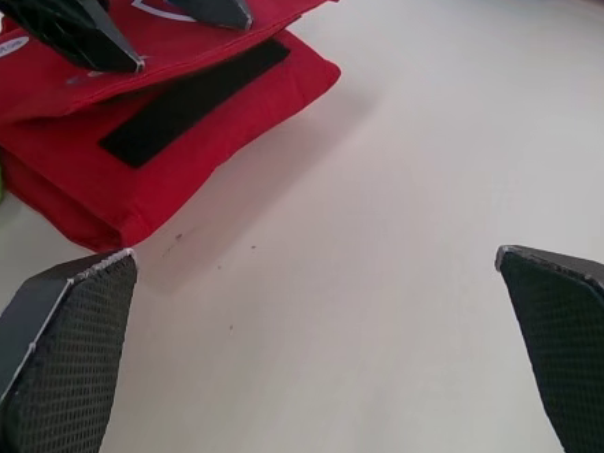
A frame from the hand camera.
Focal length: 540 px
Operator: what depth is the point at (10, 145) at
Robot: ~23.1cm.
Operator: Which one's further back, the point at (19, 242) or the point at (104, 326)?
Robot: The point at (19, 242).
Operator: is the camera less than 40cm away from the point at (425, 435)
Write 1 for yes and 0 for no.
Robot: 1
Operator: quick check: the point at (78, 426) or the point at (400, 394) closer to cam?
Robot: The point at (78, 426).
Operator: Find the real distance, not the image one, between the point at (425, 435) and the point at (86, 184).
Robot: ~17.4cm.
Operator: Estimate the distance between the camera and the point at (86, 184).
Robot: ~22.4cm.
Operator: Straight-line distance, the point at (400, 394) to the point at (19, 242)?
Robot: ~19.2cm.
